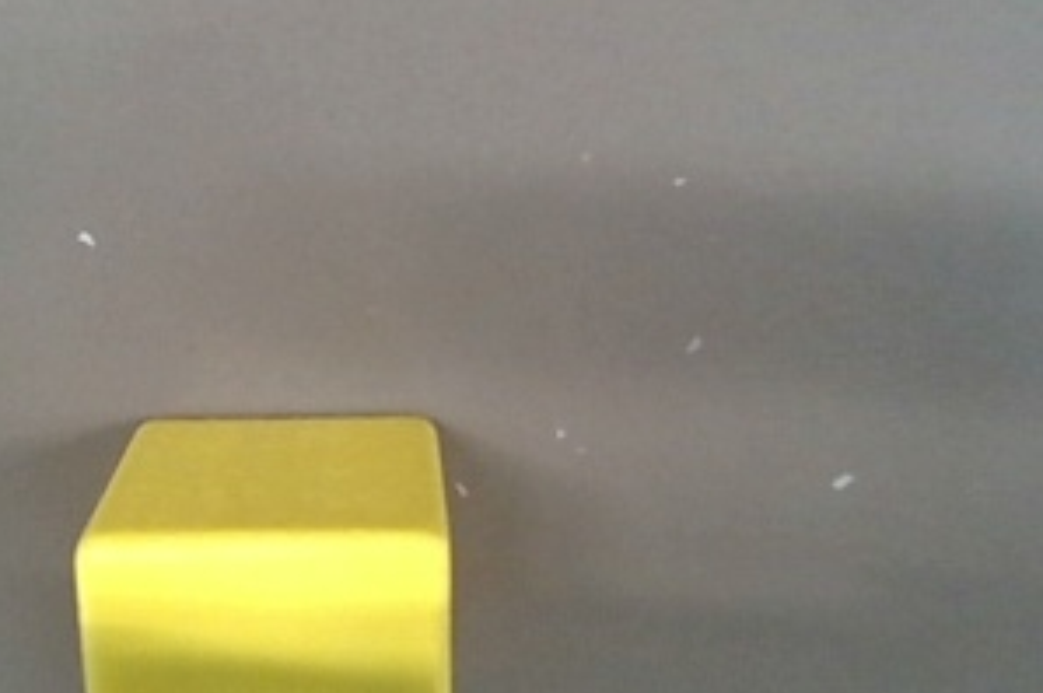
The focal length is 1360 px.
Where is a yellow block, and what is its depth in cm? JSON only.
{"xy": [271, 635], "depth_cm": 17.7}
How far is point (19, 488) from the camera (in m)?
0.225
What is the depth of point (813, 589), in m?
0.228
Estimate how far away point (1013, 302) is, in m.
0.218
